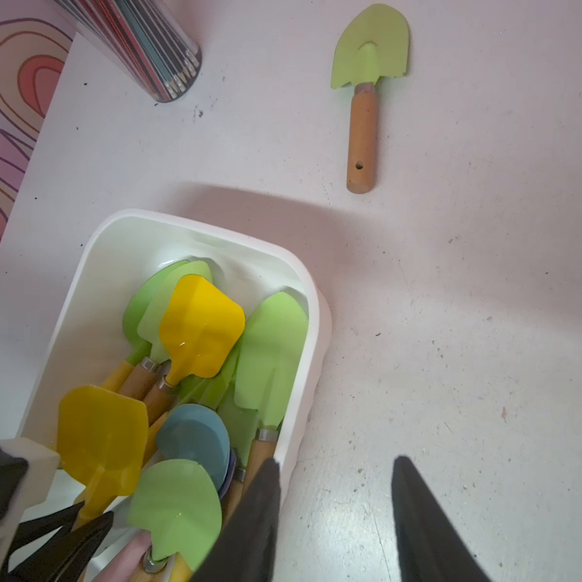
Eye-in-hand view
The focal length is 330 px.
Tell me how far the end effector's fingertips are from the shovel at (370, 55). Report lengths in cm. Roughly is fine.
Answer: About 32 centimetres from the shovel at (370, 55).
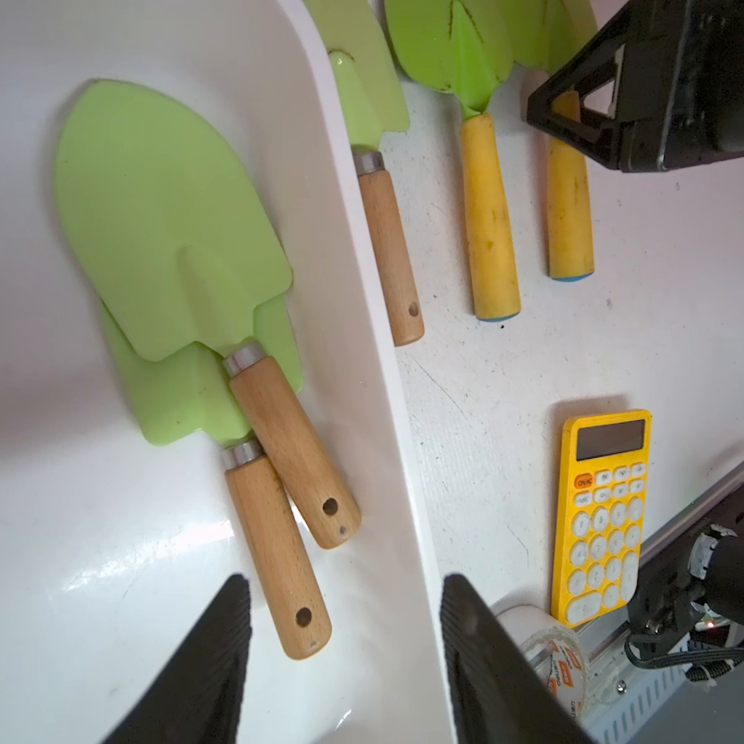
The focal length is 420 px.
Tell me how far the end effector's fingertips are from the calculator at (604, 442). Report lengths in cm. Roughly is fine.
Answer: About 25 centimetres from the calculator at (604, 442).
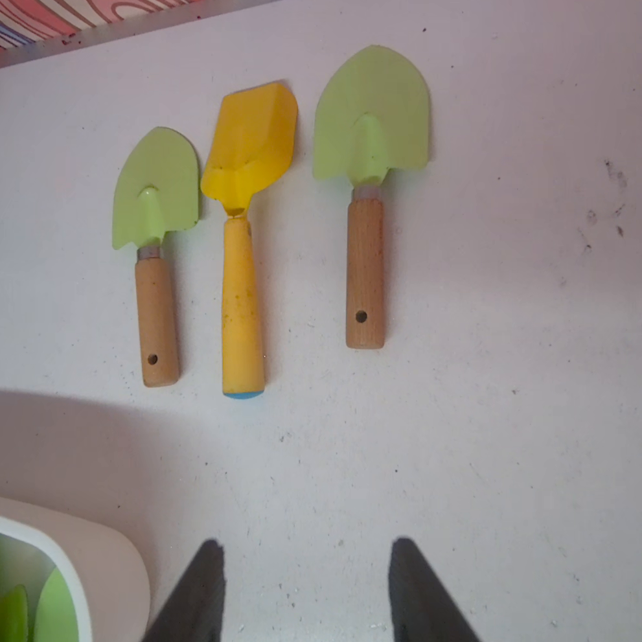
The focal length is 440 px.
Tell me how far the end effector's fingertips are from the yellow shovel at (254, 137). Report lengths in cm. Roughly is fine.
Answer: About 25 centimetres from the yellow shovel at (254, 137).
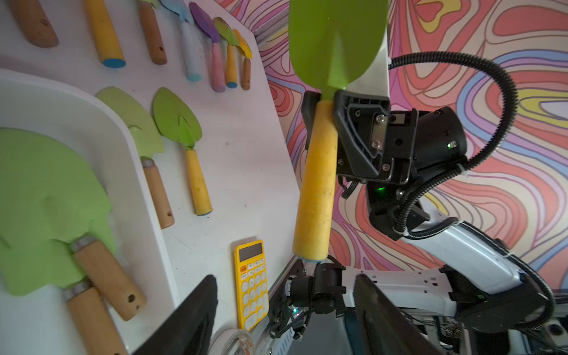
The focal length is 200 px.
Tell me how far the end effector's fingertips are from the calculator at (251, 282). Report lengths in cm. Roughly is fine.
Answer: About 32 centimetres from the calculator at (251, 282).
